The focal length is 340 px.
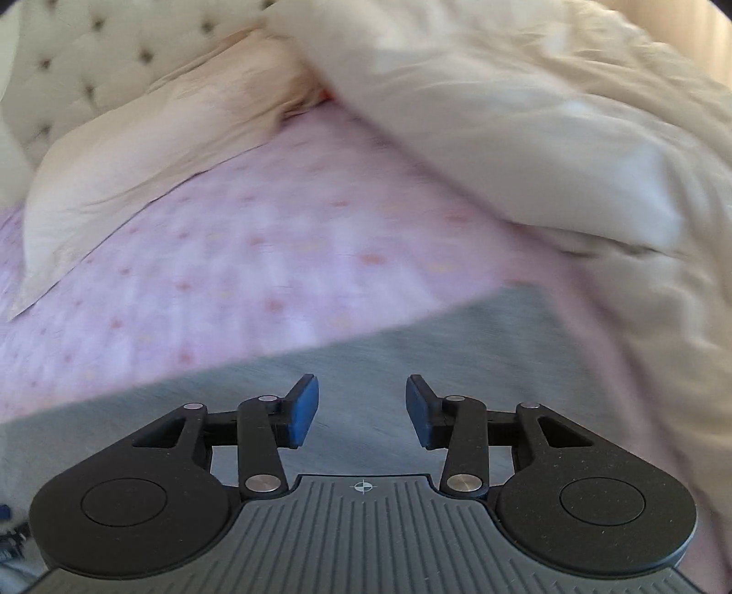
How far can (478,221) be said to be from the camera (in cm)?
26.8

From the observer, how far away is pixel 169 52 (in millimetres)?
530

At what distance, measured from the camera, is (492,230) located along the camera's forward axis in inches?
10.22

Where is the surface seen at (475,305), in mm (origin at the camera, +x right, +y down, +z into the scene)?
(68, 0, 218)

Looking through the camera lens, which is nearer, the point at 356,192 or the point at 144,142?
the point at 356,192

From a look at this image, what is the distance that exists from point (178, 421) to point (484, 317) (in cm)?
18.1

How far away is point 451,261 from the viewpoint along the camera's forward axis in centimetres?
24.6

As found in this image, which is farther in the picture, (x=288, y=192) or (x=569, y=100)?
(x=288, y=192)

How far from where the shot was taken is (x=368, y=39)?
12.14 inches

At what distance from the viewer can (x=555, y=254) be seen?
0.237m

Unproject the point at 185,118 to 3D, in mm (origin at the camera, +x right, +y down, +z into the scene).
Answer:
(-265, -271, 400)

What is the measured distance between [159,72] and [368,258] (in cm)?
74.9

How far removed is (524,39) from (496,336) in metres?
0.496

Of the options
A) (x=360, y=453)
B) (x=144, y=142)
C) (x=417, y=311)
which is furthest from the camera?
(x=144, y=142)

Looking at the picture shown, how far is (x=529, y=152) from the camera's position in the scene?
0.719 feet

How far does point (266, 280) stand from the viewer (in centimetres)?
26.1

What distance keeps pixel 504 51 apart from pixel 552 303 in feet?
1.280

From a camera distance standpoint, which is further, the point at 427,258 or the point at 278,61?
the point at 278,61

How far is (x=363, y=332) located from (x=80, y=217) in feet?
1.556

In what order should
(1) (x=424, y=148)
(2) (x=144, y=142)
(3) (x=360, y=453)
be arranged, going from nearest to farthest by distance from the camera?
(3) (x=360, y=453) < (1) (x=424, y=148) < (2) (x=144, y=142)

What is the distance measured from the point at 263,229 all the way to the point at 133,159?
0.969ft

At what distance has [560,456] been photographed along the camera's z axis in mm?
61

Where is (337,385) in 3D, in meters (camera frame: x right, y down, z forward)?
(-0.018, 0.046, 0.199)
